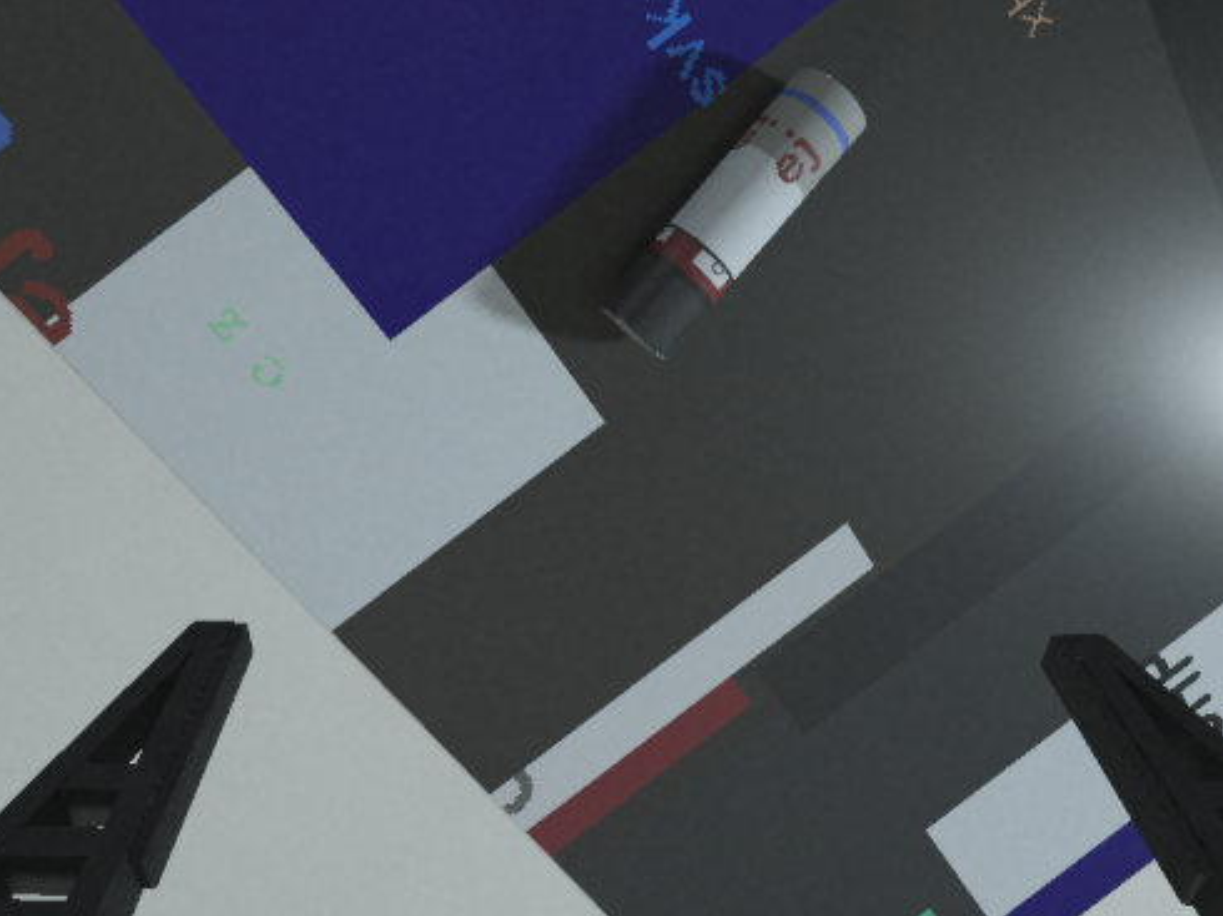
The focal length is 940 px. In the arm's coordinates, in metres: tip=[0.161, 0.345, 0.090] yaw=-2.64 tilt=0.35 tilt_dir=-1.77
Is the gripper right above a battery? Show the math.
Battery: at (735, 210)
Spot straight below the gripper: (538, 475)
Offset right in the picture ≈ 0.029 m
Offset up in the picture ≈ 0.046 m
Picture right, in the arm's axes = (cos(yaw), sin(yaw)) = (cos(-2.64), sin(-2.64)) = (-0.877, -0.481)
Picture up, in the arm's axes = (-sin(yaw), cos(yaw)) = (0.481, -0.877)
Move = offset right · picture right + offset up · picture up = 0.029 · (-0.877, -0.481) + 0.046 · (0.481, -0.877) = (-0.003, -0.054) m
Goal = tip + move = (0.161, 0.345) + (-0.003, -0.054) = (0.158, 0.291) m
Distance to move = √((-0.003)² + (-0.054)²) = 0.054 m
Lined up (within 0.02 m)? 0.054 ≥ 0.02, so no
